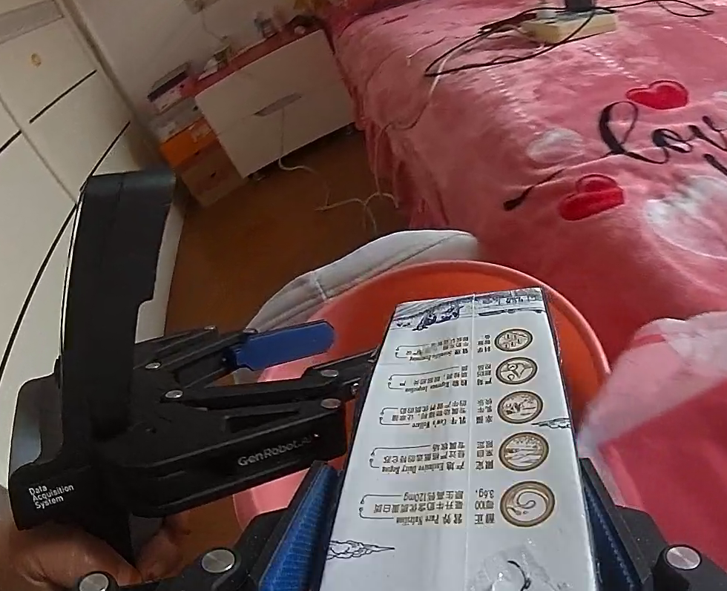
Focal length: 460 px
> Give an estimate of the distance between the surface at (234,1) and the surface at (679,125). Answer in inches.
About 72.0 in.
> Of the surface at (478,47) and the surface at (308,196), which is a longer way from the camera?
The surface at (308,196).
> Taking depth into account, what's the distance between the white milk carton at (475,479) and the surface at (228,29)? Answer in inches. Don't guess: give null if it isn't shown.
About 80.4 in.
